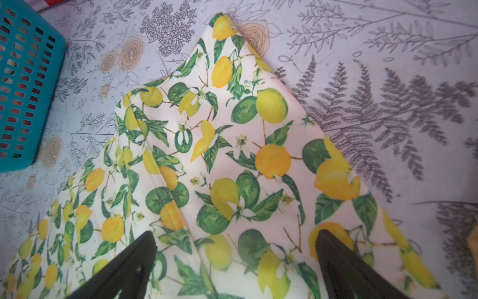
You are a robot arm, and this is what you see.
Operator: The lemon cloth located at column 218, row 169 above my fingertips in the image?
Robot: yes
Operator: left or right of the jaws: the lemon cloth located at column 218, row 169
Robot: left
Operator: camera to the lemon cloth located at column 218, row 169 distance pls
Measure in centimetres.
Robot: 13
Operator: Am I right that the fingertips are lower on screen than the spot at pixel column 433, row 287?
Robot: no
